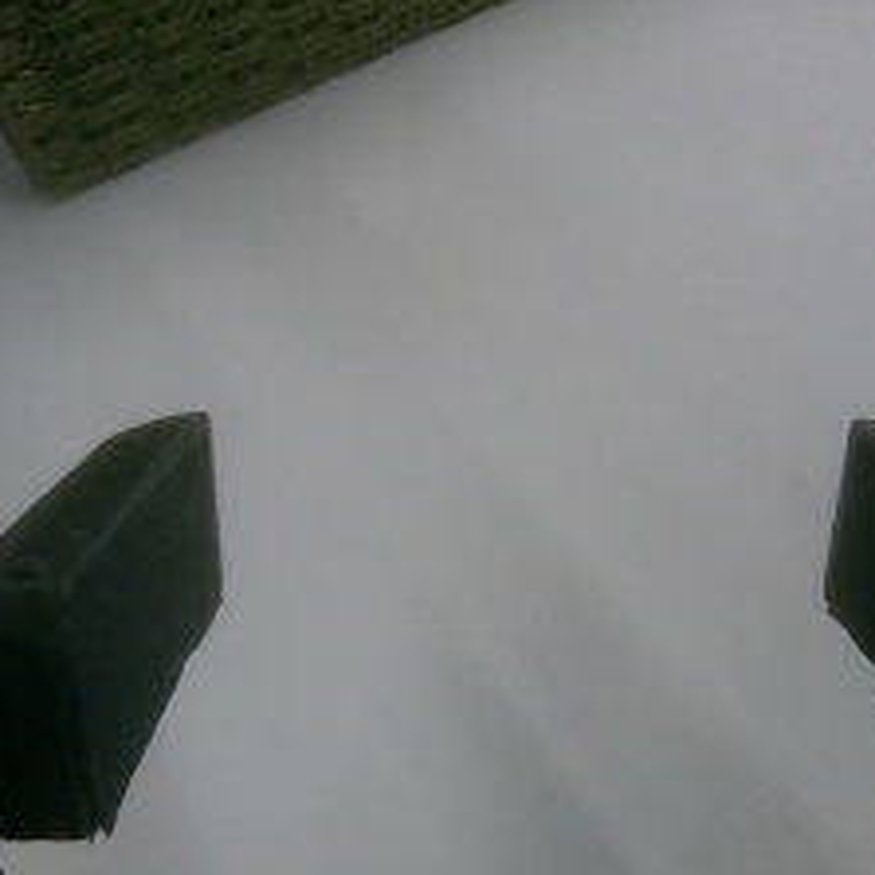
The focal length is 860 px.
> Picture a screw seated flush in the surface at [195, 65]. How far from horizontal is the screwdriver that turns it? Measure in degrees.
4 degrees.
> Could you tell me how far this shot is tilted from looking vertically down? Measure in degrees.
37 degrees.
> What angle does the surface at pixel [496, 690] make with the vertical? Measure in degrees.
90 degrees.
